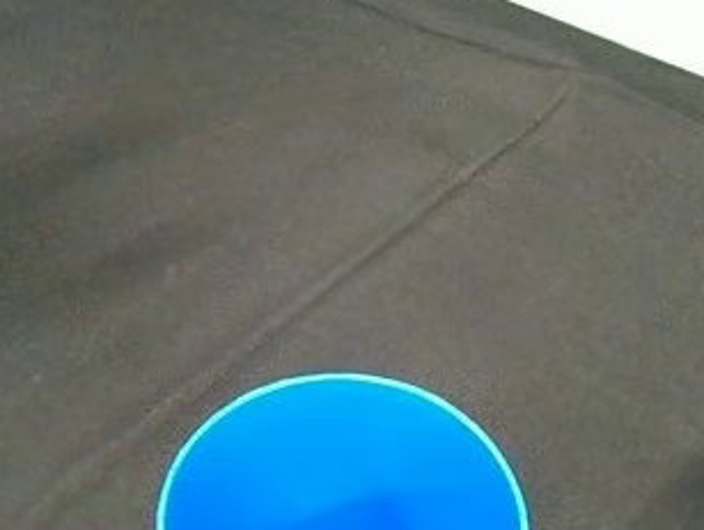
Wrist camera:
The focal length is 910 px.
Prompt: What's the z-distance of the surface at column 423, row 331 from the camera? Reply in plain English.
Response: The depth is 300 mm.

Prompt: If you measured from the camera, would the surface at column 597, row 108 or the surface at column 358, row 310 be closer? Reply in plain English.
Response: Pretty sure it's the surface at column 358, row 310.

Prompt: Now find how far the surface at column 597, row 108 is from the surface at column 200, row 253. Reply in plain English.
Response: Around 185 mm, point to point.

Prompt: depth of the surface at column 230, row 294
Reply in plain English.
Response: It's about 310 mm away.

